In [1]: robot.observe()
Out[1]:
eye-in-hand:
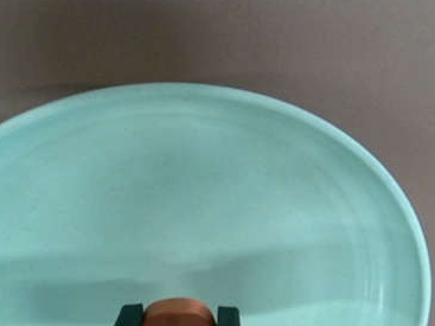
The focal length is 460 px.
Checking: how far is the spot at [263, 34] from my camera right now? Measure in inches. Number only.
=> 6
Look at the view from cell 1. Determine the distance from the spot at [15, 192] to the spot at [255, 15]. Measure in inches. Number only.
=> 4
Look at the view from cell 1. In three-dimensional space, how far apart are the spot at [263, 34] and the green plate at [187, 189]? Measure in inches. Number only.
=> 2
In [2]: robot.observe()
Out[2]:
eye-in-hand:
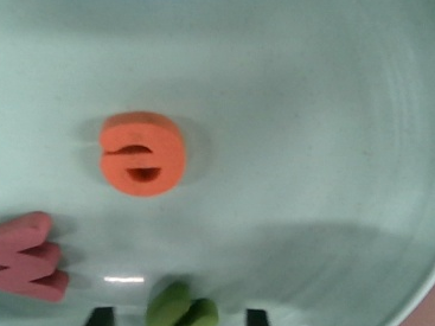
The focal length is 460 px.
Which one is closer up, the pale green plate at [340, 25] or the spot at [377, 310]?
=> pale green plate at [340, 25]
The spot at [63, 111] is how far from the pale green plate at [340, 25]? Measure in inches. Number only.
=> 3
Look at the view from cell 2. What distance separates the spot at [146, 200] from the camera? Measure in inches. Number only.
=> 6
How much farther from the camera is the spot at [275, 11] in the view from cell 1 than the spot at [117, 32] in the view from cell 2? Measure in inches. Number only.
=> 1
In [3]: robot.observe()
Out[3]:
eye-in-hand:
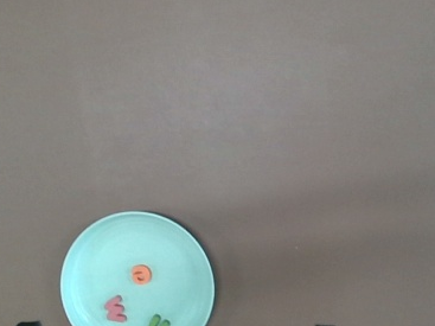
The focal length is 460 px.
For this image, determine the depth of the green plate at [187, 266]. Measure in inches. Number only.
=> 24
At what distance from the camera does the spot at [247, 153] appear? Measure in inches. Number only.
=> 23
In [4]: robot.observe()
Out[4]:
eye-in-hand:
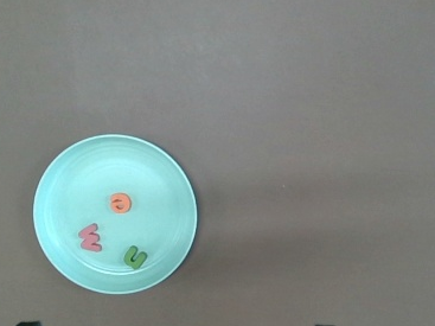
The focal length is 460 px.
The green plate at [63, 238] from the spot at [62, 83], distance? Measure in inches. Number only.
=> 8
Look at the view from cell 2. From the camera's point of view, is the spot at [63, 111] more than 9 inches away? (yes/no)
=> no
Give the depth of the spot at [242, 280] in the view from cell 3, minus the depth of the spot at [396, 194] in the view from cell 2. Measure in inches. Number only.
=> 18
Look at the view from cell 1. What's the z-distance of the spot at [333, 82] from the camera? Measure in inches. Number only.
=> 6
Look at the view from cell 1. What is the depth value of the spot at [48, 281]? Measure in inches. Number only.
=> 7
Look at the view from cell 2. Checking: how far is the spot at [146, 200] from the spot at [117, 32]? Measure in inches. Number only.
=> 2
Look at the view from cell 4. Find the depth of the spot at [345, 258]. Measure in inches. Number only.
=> 23
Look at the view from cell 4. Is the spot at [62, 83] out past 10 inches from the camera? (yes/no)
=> yes
